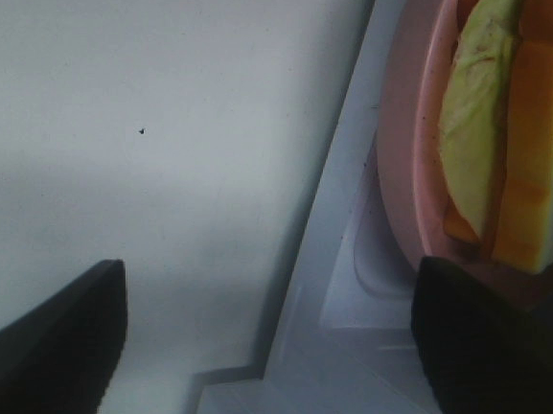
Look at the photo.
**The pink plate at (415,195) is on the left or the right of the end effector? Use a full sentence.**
To center on the pink plate, the arm must translate right.

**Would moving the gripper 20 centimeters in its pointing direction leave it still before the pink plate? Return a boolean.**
False

